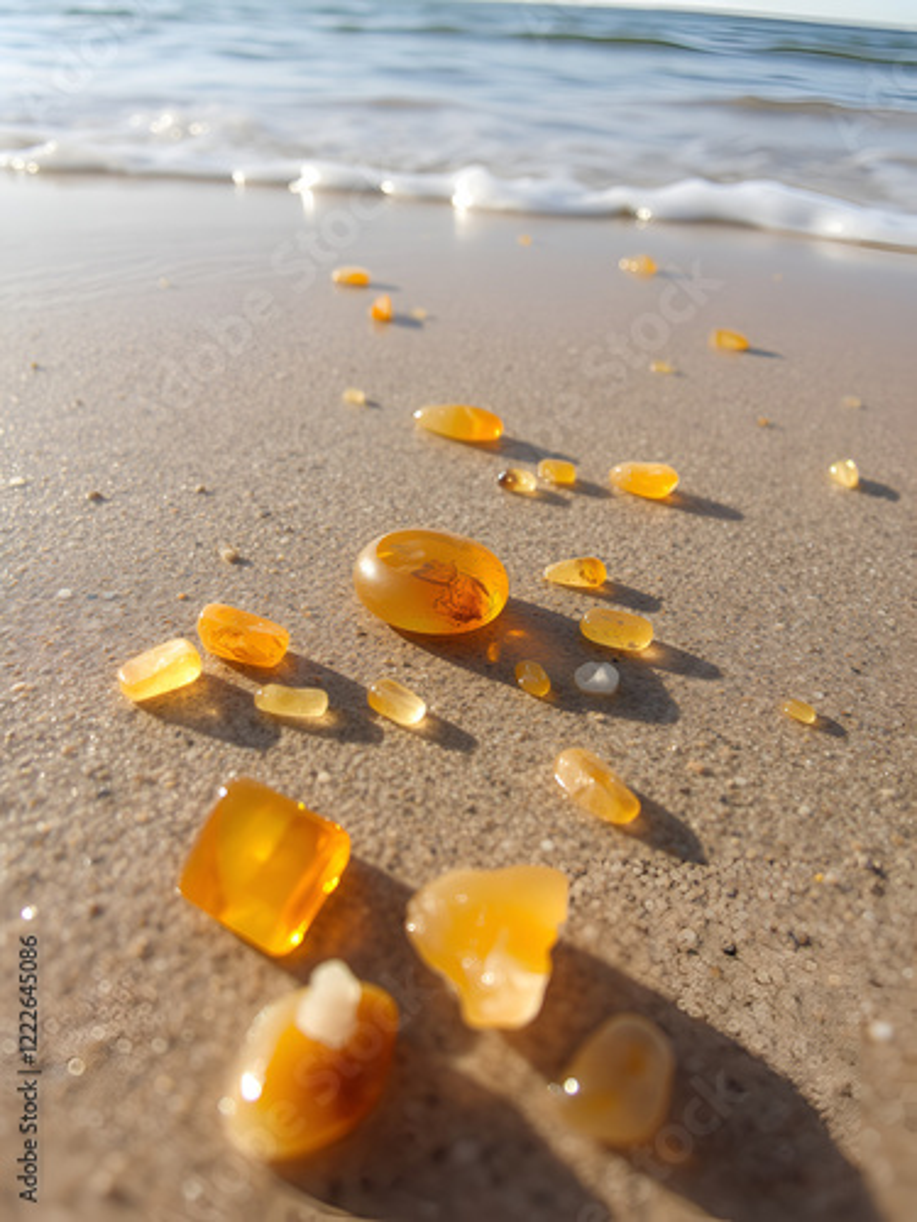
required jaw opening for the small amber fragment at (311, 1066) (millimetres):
16
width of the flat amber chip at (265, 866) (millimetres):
21
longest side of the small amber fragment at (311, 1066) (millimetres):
23
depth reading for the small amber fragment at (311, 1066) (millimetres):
140
